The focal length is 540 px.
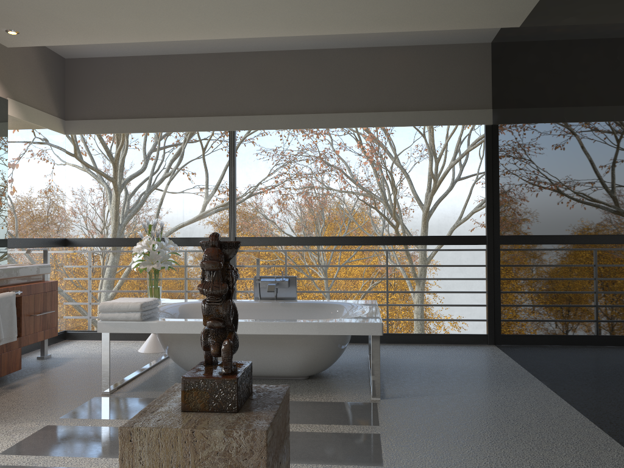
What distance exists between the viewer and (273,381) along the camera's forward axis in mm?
4012

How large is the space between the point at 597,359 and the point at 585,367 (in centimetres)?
18

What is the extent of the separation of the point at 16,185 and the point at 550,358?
6.40 m

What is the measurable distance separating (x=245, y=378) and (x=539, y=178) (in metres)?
3.37

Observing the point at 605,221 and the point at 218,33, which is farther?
the point at 218,33

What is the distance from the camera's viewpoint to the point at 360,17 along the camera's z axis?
13.9ft

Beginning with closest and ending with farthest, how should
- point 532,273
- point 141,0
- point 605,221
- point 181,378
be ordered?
point 181,378, point 605,221, point 141,0, point 532,273

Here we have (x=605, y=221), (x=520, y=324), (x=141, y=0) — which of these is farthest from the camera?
(x=520, y=324)

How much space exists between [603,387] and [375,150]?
1255 centimetres

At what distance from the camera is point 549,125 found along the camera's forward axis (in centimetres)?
375

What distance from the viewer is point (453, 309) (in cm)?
705

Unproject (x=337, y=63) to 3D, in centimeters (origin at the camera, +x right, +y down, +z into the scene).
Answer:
(26, -168, 551)

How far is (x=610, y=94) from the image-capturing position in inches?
111

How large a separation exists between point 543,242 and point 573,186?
25.9 inches

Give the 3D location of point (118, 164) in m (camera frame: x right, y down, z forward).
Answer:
(-6.42, -2.11, 17.92)

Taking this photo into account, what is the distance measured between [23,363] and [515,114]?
4.71 m

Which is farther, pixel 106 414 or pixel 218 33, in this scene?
pixel 218 33

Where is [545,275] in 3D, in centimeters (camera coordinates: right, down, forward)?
(166, 33, 386)

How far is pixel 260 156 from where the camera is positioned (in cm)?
754

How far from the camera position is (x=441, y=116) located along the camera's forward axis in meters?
5.39

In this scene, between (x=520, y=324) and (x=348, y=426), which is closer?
(x=348, y=426)

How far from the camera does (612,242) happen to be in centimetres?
283

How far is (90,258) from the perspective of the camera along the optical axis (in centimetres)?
1017
